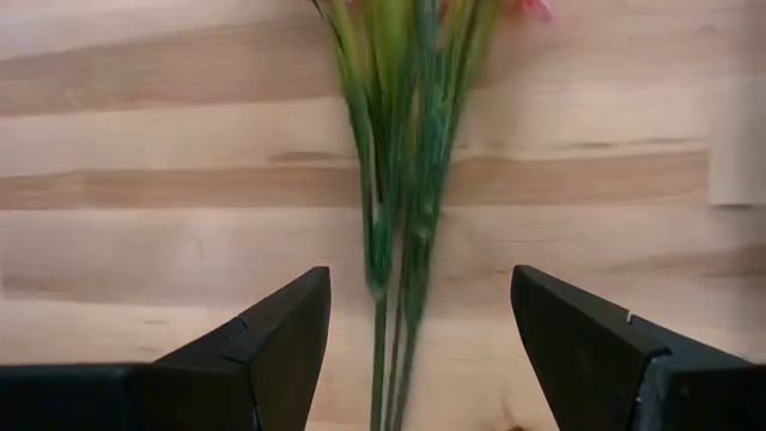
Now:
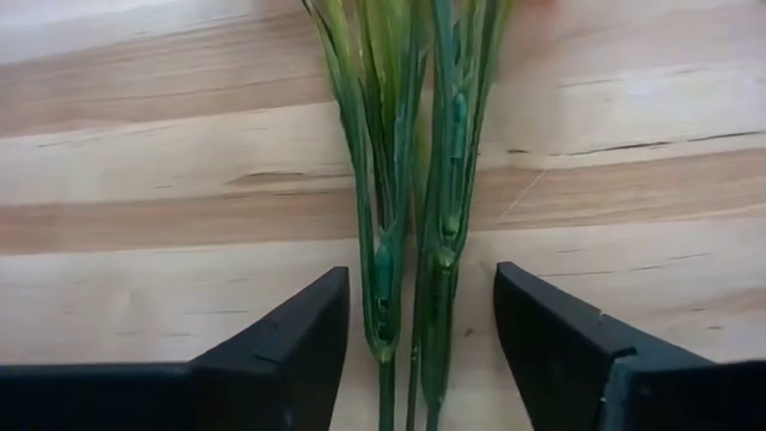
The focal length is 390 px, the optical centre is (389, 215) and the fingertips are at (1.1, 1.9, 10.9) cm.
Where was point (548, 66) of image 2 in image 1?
[527, 74]
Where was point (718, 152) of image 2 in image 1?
[651, 154]
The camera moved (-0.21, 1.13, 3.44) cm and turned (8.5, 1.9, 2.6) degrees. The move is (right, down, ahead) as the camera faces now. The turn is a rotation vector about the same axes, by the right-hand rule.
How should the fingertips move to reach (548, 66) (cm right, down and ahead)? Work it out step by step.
In image 1: (527, 74)
Lens distortion: small
Without the rotation = (527, 74) rotated by (-8.5, -1.9, -2.6) degrees = (502, 132)
Shift in y = 132 - 66 = 66 px
Pixels from centre = 132 - 215 = -83 px
Depth = (focal length * move down - pixels from centre * move ahead) / shift = (390 * 1.13 - (-83) * 3.44) / 66 = (440.7 - (-285.52)) / 66 = 726.22 / 66 = 11.0 cm
Right of the camera = (x - centre x) * depth / focal length = (548 - 389) * 11.0 / 390 = 4.5 cm
Down from the camera = (y - centre y) * depth / focal length = (66 - 215) * 11.0 / 390 = -4.2 cm
Offset = (right, down, depth) - fingertips = (4.5, -4.2, 11.0) - (1.1, 1.9, 10.9) = (3.4, -6.1, 0.1) cm
Between the fingers? no
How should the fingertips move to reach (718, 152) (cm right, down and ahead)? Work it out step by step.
In image 1: (651, 154)
Lens distortion: small
Without the rotation = (651, 154) rotated by (-8.5, -1.9, -2.6) degrees = (628, 202)
Shift in x = 628 - 718 = -90 px
Pixels from centre = 628 - 389 = 239 px
Depth = (focal length * move right - pixels from centre * move ahead) / shift = (390 * (-0.21) - 239 * 3.44) / (-90) = (-81.9 - 822.16) / (-90) = -904.06 / (-90) = 10.0 cm
Right of the camera: about 8.6 cm
Down from the camera: about -1.6 cm
Offset = (right, down, depth) - fingertips = (8.6, -1.6, 10.0) - (1.1, 1.9, 10.9) = (7.5, -3.5, -0.9) cm
Between the fingers? no
